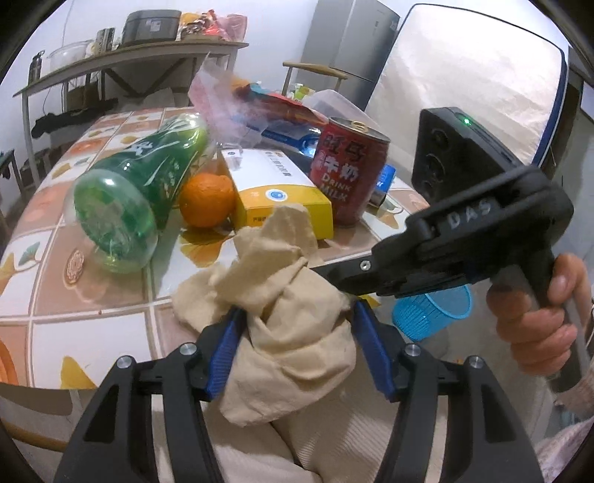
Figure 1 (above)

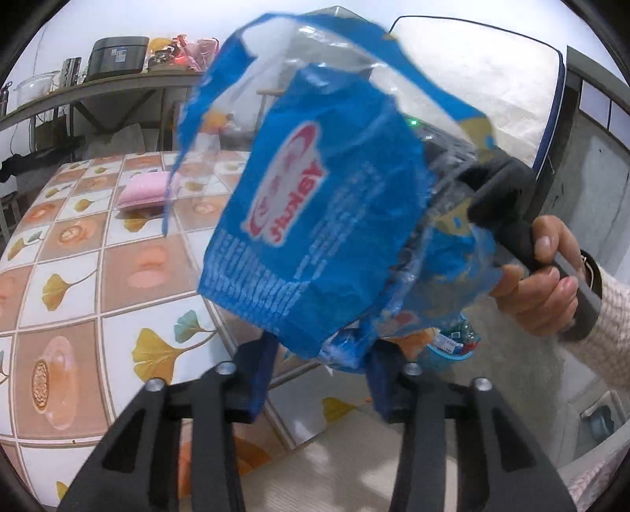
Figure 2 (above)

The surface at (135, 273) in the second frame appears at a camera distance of 17.9 centimeters.
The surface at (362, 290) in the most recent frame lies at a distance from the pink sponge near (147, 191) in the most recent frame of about 29.7 centimeters.
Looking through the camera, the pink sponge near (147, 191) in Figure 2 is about 24.3 centimeters away.
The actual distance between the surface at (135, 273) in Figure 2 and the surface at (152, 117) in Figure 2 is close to 172.0 centimeters.
